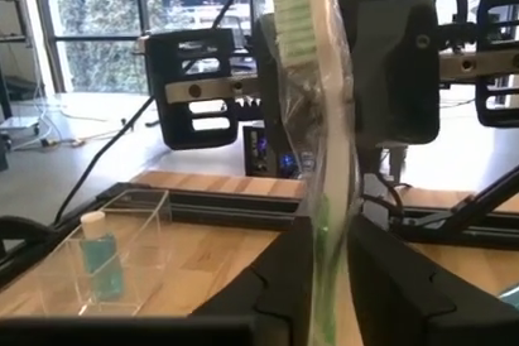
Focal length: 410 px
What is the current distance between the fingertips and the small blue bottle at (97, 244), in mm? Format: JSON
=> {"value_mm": 359}
